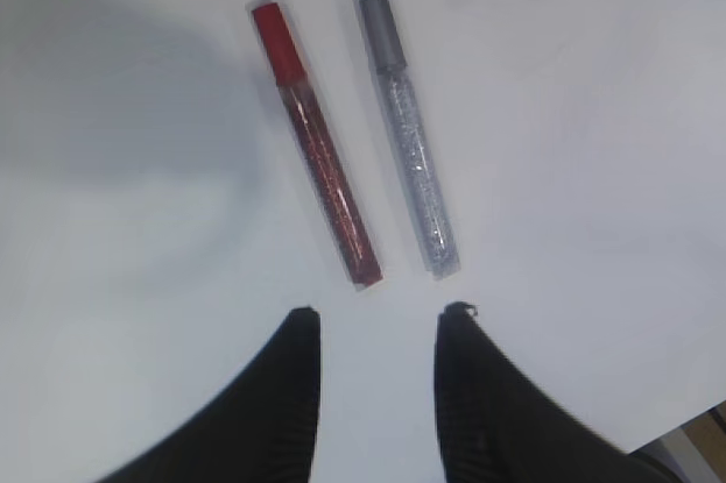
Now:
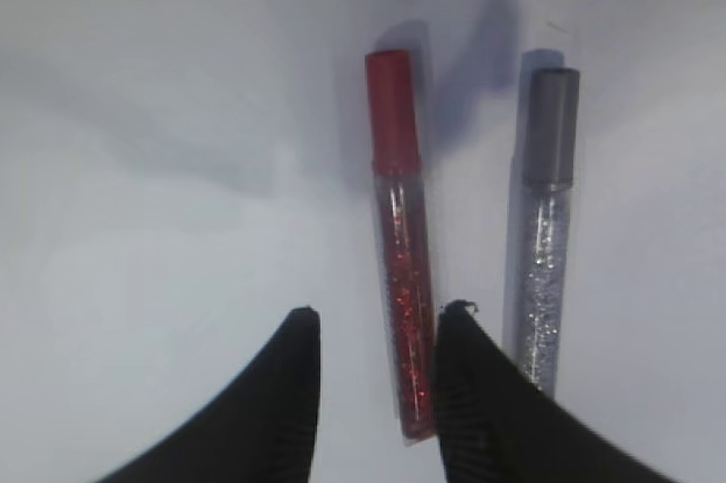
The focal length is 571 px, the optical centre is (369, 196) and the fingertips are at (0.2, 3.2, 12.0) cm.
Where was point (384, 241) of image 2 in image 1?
[298, 134]
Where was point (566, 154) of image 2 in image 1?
[395, 45]
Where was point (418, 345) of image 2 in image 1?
[341, 199]
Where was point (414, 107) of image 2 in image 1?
[291, 38]
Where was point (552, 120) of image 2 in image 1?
[379, 25]
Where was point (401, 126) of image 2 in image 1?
[285, 48]
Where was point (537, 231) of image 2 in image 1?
[395, 100]
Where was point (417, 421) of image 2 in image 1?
[358, 264]
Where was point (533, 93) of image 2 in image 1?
[364, 14]
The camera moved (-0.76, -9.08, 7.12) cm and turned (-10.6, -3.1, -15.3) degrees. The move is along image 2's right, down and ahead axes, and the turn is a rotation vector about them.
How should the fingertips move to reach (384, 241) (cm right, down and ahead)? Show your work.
In image 1: (298, 134)
Lens distortion: small
With the camera's turn undone = (298, 134) rotated by (10.6, 3.1, 15.3) degrees = (361, 12)
Disparity in y = 12 − 241 = -229 px
Pixels from centre = 12 − 196 = -184 px
Depth = (focal length × move down − pixels from centre × move ahead) ÷ disparity = (571 × (-9.08) − (-184) × 7.12) ÷ (-229) = (-5184.68 − (-1310.08)) ÷ (-229) = -3874.6 ÷ (-229) = 16.9 cm
Right of the camera = (x − centre x) × depth ÷ focal length = (384 − 369) × 16.9 ÷ 571 = 0.4 cm
Down from the camera = (y − centre y) × depth ÷ focal length = (241 − 196) × 16.9 ÷ 571 = 1.3 cm
Offset = (right, down, depth) − fingertips = (0.4, 1.3, 16.9) − (0.2, 3.2, 12.0) = (0.2, -1.9, 4.9) cm
Between the fingers? no
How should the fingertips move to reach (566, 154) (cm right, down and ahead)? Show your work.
In image 1: (395, 45)
Lens distortion: small
With the camera's turn undone = (395, 45) rotated by (10.6, 3.1, 15.3) degrees = (485, -57)
Disparity in y = -57 − 154 = -211 px
Pixels from centre = -57 − 196 = -253 px
Depth = (focal length × move down − pixels from centre × move ahead) ÷ disparity = (571 × (-9.08) − (-253) × 7.12) ÷ (-211) = (-5184.68 − (-1801.36)) ÷ (-211) = -3383.32 ÷ (-211) = 16.0 cm
Right of the camera = (x − centre x) × depth ÷ focal length = (566 − 369) × 16.0 ÷ 571 = 5.5 cm
Down from the camera = (y − centre y) × depth ÷ focal length = (154 − 196) × 16.0 ÷ 571 = -1.2 cm
Offset = (right, down, depth) − fingertips = (5.5, -1.2, 16.0) − (0.2, 3.2, 12.0) = (5.3, -4.4, 4.0) cm
Between the fingers? no
